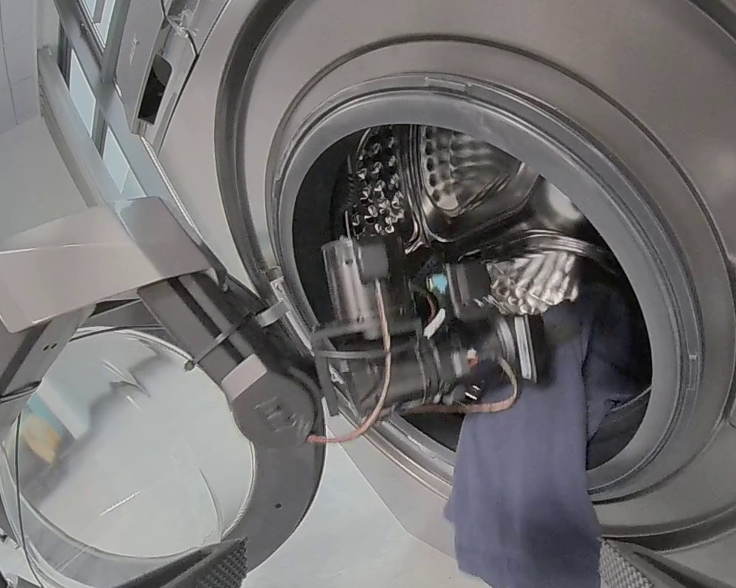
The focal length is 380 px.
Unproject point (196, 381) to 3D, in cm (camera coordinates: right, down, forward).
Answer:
(-17.4, 8.4, 36.4)

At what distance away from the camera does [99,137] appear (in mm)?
2581

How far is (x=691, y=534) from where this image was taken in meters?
0.164

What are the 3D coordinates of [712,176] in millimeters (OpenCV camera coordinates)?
(112, -45, 96)

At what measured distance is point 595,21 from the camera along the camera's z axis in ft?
0.326

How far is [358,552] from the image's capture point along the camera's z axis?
25.09 inches

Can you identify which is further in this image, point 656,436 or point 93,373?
point 93,373

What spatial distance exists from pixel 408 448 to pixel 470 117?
351 mm

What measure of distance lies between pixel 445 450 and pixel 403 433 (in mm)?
53

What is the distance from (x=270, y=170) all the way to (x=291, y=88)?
0.248ft

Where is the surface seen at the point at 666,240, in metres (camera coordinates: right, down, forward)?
(0.110, -0.024, 0.118)

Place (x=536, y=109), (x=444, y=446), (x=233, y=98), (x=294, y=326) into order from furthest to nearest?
(x=294, y=326), (x=444, y=446), (x=233, y=98), (x=536, y=109)

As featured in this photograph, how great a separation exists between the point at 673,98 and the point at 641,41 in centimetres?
2.1

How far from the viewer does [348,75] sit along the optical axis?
0.621ft

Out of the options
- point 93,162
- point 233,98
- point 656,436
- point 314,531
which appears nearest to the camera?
point 656,436

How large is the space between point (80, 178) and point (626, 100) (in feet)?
12.014

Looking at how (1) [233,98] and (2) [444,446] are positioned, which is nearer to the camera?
(1) [233,98]

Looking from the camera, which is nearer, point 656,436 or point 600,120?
point 600,120

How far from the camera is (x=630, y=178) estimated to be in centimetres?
11.9

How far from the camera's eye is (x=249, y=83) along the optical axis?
241 mm

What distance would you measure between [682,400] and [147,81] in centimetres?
45.4

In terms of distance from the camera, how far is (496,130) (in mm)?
145

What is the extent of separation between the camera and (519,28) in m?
0.120
